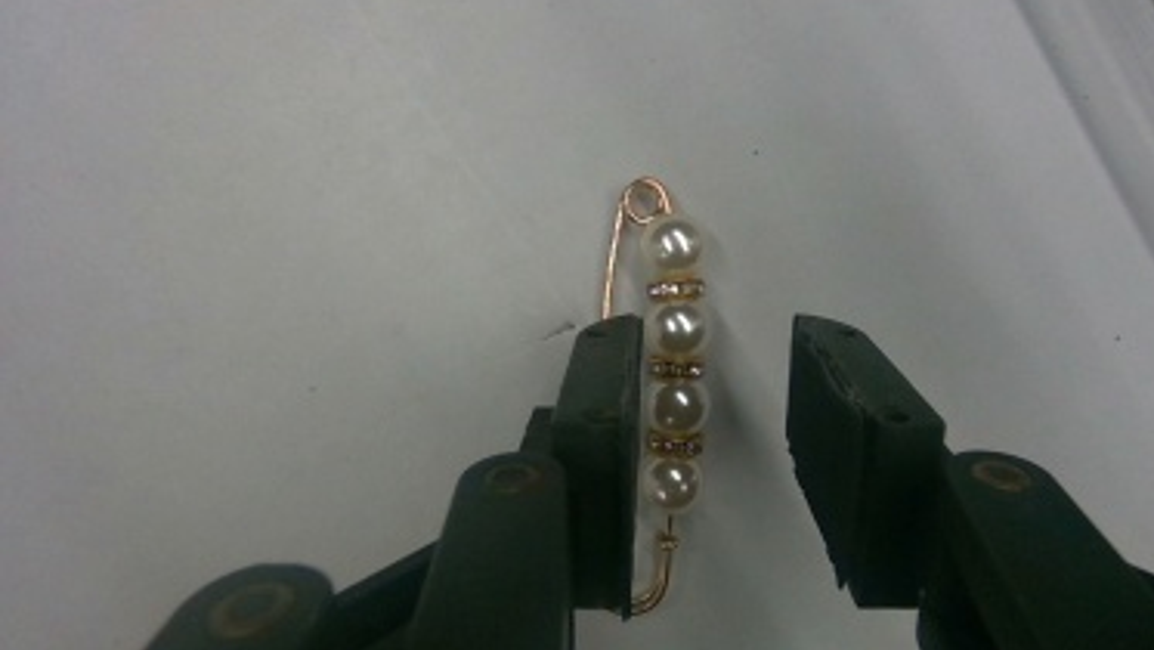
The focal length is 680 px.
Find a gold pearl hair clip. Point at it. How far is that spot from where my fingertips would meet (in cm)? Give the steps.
Where the fingertips would meet: at (707, 369), depth ≈ 11.2 cm
Gold pearl hair clip: at (676, 332), depth ≈ 11.5 cm
Ahead = object depth − fingertip depth = 11.5 − 11.2 = 0.3 cm
Right of the fingertips ≈ -0.5 cm
Down from the fingertips ≈ -0.6 cm
Straight-line distance = √(ahead² + right² + down²) = √(0.3² + (-0.5)² + (-0.6)²) = 0.8 cm
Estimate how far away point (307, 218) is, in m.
0.12
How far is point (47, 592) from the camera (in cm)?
11.3
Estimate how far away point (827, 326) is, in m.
0.10
